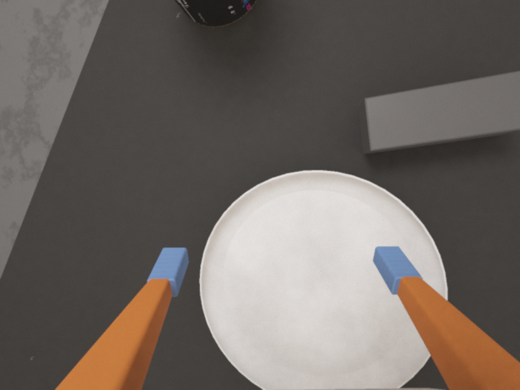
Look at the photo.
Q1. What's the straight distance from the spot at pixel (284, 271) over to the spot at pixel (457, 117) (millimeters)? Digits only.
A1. 143

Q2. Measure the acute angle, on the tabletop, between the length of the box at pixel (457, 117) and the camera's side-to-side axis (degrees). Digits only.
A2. 8

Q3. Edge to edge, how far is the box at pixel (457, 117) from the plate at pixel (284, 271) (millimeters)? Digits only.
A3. 17

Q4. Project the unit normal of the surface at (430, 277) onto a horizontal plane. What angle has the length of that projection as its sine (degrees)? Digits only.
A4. 38

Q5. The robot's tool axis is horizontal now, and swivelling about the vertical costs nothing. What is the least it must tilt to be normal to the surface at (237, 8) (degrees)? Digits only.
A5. 0

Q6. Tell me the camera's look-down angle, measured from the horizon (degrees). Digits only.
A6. 79

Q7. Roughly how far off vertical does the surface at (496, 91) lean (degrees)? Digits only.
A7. 90

